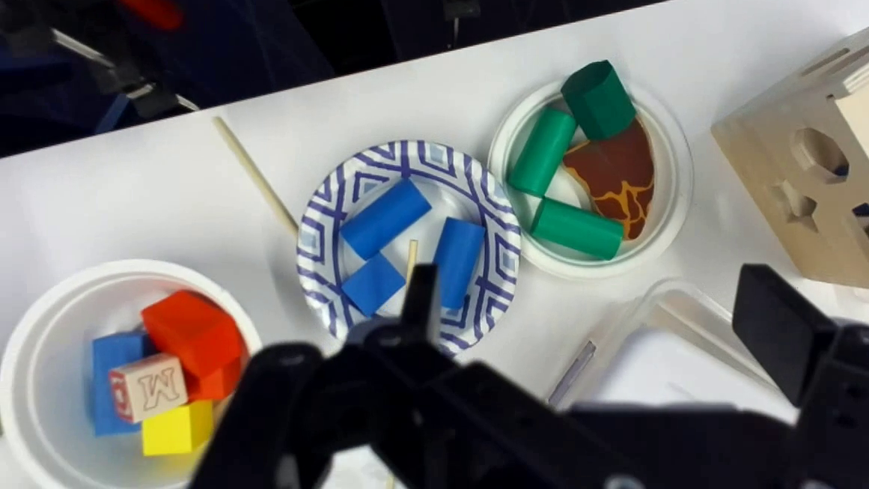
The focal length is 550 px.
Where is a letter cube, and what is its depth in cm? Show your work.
Pixel: (153, 388)
Edge pixels: (139, 360), (158, 415)
Size in the image = sqrt((158 - 139)^2 + (415 - 360)^2) = 58 px
Actual size ≈ 3.4 cm
Depth = focal length * actual size / size in the image = 550 * 3.4 / 58 = 32.2 cm
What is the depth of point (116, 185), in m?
0.388
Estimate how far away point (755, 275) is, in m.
0.149
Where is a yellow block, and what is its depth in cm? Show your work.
Pixel: (177, 430)
Edge pixels: (176, 407), (179, 453)
Size in the image = sqrt((179 - 176)^2 + (453 - 407)^2) = 46 px
Actual size ≈ 3.0 cm
Depth = focal length * actual size / size in the image = 550 * 3.0 / 46 = 35.9 cm
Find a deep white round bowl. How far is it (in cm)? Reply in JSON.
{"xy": [45, 369], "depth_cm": 33.3}
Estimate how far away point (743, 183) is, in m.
0.435
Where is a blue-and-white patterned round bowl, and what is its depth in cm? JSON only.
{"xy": [408, 152], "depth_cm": 37.4}
